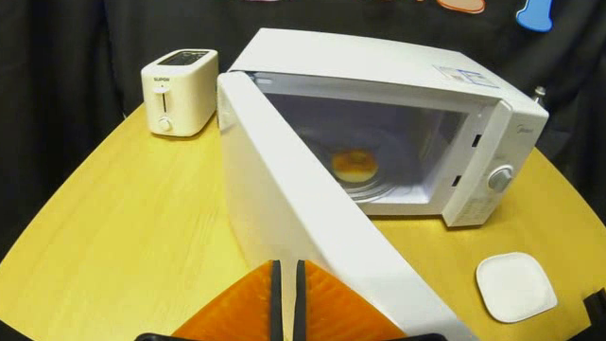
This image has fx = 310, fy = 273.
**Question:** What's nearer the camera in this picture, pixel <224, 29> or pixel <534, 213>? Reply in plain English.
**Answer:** Pixel <534, 213> is nearer the lens.

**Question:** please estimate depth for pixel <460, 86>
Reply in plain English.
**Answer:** Pixel <460, 86> sits about 31.8 centimetres away.

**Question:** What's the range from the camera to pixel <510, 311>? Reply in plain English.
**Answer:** The depth is 30.4 centimetres.

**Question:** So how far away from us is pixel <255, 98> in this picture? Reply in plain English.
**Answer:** 26.6 centimetres or so.

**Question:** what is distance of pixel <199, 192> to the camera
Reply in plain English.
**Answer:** I'd estimate 47.8 centimetres.

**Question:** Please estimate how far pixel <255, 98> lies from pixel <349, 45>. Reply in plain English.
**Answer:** It's about 23.4 centimetres.

